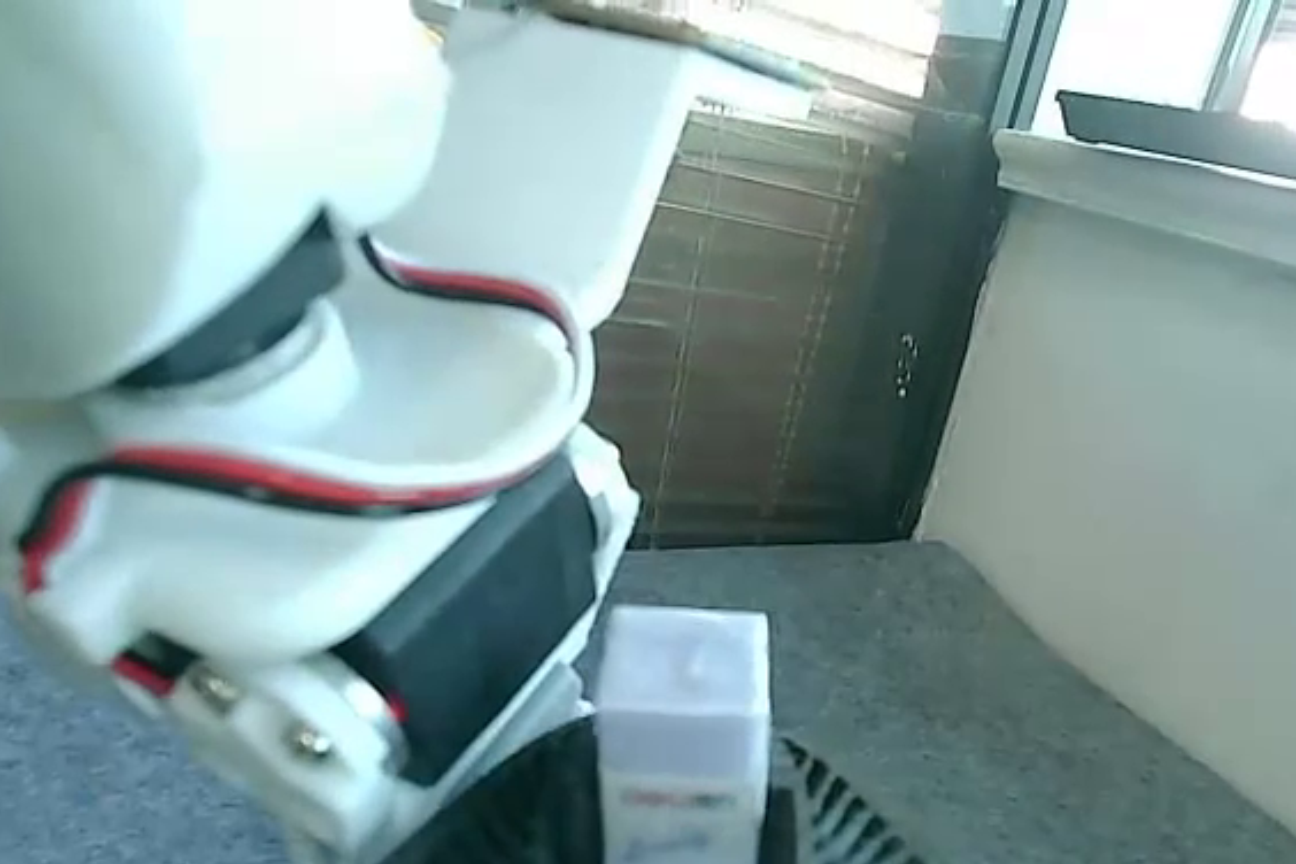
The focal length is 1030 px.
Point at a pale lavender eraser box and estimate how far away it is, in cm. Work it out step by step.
Position in the image: (679, 734)
Edge pixels: (603, 829), (761, 829)
Size in pixels = 761 - 603 = 158 px
Real size ≈ 1.7 cm
Depth = focal length × real size / size in pixels = 1030 × 1.7 / 158 = 11.1 cm
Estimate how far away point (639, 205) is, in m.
0.127
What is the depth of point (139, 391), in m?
0.093
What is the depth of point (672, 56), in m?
0.128
